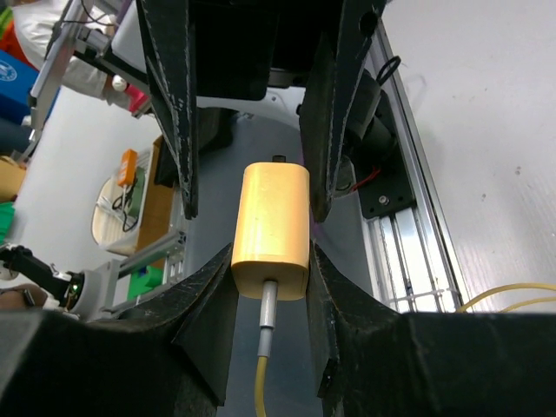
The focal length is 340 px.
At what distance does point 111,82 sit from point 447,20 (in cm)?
122.3

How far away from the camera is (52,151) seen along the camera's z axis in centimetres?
202.0

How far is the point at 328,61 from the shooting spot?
0.144 meters

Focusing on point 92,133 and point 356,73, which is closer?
point 356,73

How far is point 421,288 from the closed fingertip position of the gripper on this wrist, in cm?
28.6

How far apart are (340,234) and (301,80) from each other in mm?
315

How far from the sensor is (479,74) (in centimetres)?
42.4

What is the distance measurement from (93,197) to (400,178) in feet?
4.415

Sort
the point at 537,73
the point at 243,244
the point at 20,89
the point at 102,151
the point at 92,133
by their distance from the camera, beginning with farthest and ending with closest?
the point at 20,89 > the point at 92,133 > the point at 102,151 > the point at 537,73 > the point at 243,244

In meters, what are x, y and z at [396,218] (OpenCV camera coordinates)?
(0.141, 0.015, 0.430)

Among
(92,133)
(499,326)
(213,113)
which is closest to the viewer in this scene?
(499,326)

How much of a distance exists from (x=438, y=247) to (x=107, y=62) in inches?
18.15

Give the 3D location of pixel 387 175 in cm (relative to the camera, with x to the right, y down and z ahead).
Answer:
(13.5, -4.2, 45.1)

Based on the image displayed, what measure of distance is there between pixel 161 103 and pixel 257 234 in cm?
8.5

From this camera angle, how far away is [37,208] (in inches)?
70.18

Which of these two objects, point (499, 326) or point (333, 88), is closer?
point (499, 326)

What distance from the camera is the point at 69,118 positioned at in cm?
206.9

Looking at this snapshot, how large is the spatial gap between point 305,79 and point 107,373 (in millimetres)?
181

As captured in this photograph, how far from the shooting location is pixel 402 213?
16.77 inches

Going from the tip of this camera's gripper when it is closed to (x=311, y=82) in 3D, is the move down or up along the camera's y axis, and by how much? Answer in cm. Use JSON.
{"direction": "up", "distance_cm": 8.0}

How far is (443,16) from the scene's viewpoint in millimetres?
497

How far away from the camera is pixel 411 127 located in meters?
0.462

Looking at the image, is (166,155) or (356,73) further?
(166,155)

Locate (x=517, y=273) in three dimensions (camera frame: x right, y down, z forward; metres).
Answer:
(0.223, 0.064, 0.323)

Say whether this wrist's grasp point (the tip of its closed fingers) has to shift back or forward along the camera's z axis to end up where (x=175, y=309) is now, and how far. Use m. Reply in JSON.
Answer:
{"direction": "back", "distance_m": 0.073}

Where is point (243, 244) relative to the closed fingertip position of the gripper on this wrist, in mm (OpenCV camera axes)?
(-9, -6, -34)

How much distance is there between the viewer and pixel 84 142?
1.742 meters
